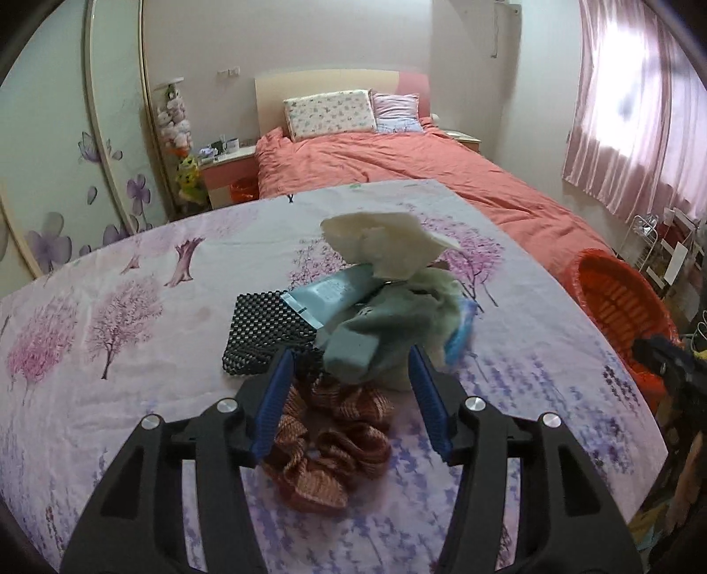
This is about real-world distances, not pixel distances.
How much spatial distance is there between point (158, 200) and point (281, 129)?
1097 mm

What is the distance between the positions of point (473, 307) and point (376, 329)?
0.107 meters

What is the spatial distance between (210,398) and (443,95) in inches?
112.44

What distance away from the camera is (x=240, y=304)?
9.31 inches

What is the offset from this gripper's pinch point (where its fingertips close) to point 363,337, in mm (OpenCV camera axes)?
(6, -7, 17)

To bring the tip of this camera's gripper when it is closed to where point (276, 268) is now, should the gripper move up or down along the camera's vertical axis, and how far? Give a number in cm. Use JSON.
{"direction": "up", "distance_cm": 5.5}

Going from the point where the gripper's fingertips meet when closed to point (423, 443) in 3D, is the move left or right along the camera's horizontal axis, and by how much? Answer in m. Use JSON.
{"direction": "right", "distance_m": 0.046}

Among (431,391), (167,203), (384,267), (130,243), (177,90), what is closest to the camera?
(431,391)

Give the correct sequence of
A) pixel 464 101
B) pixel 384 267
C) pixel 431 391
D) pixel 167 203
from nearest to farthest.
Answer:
pixel 431 391, pixel 384 267, pixel 167 203, pixel 464 101

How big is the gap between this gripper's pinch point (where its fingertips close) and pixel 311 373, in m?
0.041

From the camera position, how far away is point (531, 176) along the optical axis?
2275mm

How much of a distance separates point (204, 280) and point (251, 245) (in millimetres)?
73

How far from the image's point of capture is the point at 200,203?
6.052 ft

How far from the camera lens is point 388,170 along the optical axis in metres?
1.249

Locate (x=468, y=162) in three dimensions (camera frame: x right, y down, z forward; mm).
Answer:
(703, -759, 1413)

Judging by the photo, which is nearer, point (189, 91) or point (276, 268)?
point (276, 268)

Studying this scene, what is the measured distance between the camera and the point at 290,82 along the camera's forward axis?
1.584 meters

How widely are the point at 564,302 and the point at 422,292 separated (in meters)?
0.197

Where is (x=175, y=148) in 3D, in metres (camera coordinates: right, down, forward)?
(-1.315, -1.038, 1.508)

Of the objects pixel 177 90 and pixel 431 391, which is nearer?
pixel 431 391

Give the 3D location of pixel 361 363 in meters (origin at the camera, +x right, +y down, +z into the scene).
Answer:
(0.005, 0.038, 0.133)

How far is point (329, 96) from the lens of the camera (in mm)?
1660

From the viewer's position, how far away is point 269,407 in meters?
0.080

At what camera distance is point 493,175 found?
1.267 meters

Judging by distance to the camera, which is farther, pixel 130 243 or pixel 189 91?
pixel 189 91

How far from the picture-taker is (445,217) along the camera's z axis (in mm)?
364

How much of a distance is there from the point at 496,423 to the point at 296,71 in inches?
92.30
